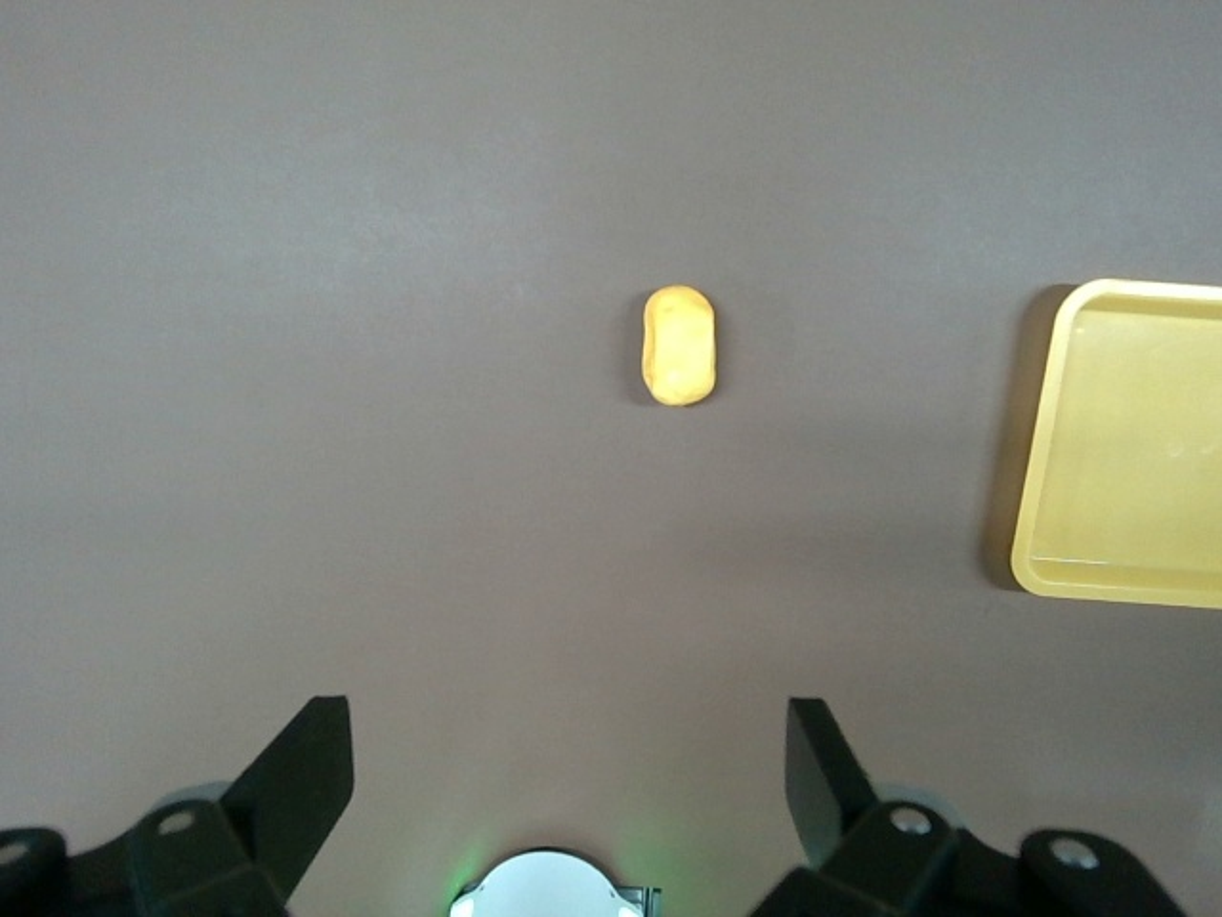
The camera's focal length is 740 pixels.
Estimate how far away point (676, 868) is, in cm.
69.2
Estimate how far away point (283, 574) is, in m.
0.650
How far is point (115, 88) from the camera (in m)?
0.577
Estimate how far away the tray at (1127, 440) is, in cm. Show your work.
Real size ≈ 26.0 cm
Opposite edges: (1102, 279), (1102, 600)
Size in the image = 600 - 279 = 321 px
Distance from the camera = focal length · real size / size in the image = 740 · 26.0 / 321 = 59.9 cm
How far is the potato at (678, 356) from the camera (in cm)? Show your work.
Real size ≈ 9.1 cm
Opposite edges: (678, 285), (678, 405)
Size in the image = 405 - 285 = 120 px
Distance from the camera = focal length · real size / size in the image = 740 · 9.1 / 120 = 56.1 cm
